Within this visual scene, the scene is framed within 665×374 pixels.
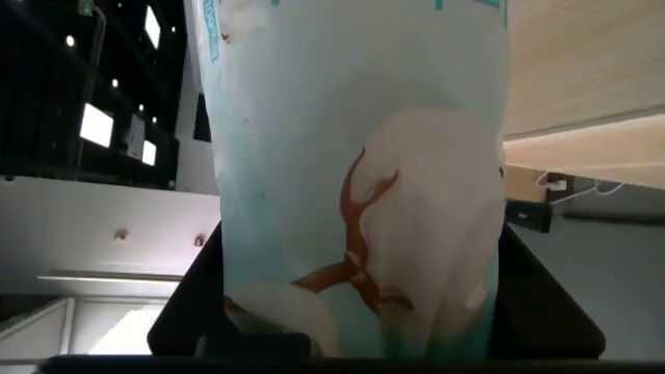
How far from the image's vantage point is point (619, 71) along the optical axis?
0.630 ft

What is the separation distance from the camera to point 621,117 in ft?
0.619

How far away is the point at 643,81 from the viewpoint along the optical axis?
180 millimetres

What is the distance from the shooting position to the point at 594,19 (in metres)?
0.209

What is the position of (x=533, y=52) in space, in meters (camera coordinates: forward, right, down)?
(0.252, 0.151, -0.100)

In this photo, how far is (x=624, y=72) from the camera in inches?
7.47

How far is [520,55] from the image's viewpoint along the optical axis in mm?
265

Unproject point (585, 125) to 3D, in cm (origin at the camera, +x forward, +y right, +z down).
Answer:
(20.8, 15.7, -3.8)

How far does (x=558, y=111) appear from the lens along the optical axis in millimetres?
227

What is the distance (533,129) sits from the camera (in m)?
0.246

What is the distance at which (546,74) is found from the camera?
0.240 m
